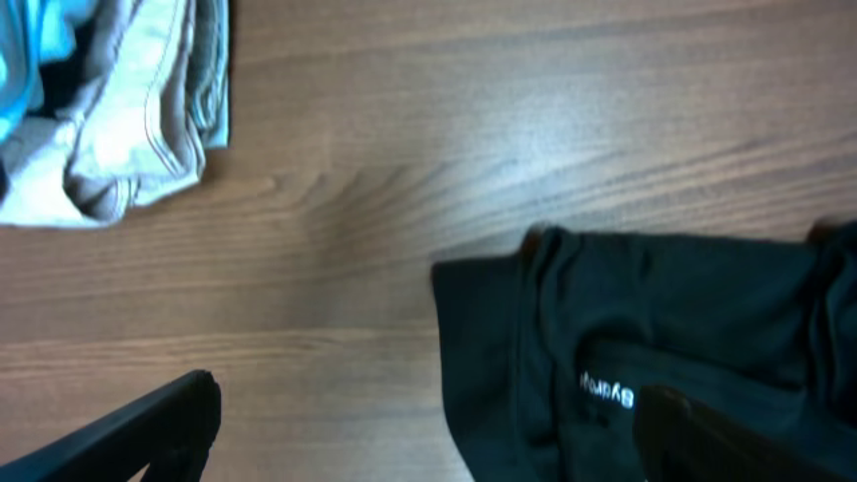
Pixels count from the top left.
<question>Determine how far the end effector tips are from the light blue garment @ x=40, y=22.</question>
<answer>Roughly 246 millimetres.</answer>
<question>Sideways adjustment for the fabric @ x=599, y=315?</question>
<answer>115 millimetres to the right.</answer>
<question>I need the approach-axis distance from the fingertips to the fabric @ x=599, y=315.</question>
<answer>Roughly 173 millimetres.</answer>
